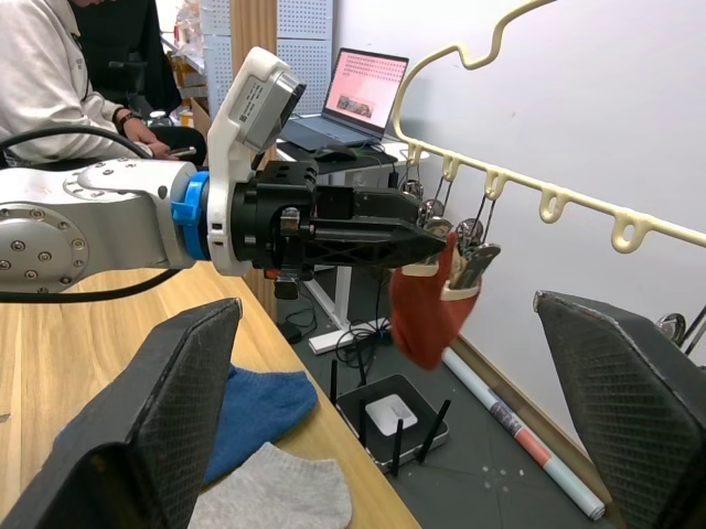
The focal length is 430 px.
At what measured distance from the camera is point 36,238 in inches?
8.06

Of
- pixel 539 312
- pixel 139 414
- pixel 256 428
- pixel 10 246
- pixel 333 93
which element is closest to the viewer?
pixel 139 414

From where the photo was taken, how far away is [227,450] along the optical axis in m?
0.346

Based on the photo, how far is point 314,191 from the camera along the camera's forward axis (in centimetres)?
23.1

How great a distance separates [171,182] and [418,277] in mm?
148

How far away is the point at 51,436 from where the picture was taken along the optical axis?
1.190 ft

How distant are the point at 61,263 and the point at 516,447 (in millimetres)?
1228

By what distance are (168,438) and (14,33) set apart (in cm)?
120.9

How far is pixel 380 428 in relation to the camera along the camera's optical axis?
1107 mm

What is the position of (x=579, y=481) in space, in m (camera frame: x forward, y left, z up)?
(1.064, -0.558, -0.542)

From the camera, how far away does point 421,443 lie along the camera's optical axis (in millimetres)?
1085

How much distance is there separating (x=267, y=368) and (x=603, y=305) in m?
0.388

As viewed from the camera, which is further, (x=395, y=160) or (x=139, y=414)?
(x=395, y=160)

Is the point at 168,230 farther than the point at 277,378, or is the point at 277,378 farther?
the point at 277,378

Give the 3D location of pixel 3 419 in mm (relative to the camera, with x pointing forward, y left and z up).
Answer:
(375, 310, -137)

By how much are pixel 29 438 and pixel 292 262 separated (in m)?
0.311

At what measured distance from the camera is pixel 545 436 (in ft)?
3.780

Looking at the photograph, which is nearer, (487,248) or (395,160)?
(487,248)

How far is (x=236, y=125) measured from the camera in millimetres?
207

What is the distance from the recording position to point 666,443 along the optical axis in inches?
2.47

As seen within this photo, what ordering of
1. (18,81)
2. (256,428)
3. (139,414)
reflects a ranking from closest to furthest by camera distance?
(139,414) < (256,428) < (18,81)

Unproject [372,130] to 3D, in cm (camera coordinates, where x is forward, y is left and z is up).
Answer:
(130.9, -5.1, 40.3)
